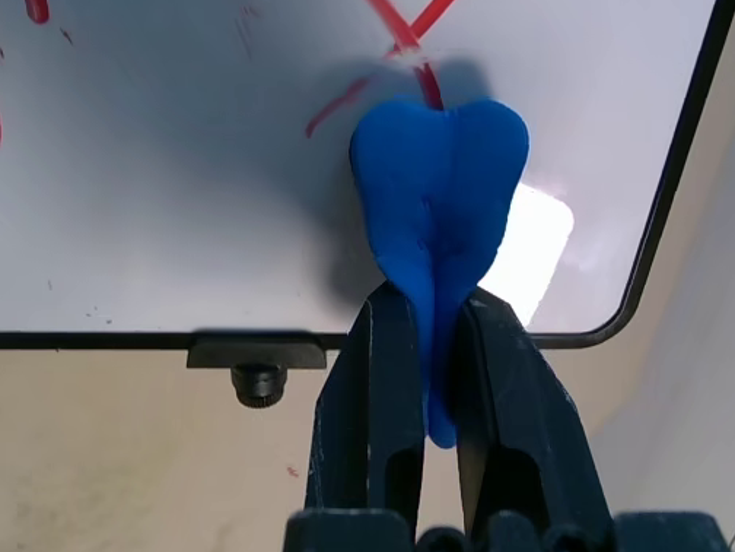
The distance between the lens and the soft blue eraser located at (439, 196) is 10.7cm.
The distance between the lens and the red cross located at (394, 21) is 10.8cm.
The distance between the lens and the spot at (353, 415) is 8.4cm.
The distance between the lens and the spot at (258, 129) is 11.6cm.
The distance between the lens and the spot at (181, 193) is 12.1cm.
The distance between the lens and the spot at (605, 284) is 14.3cm.
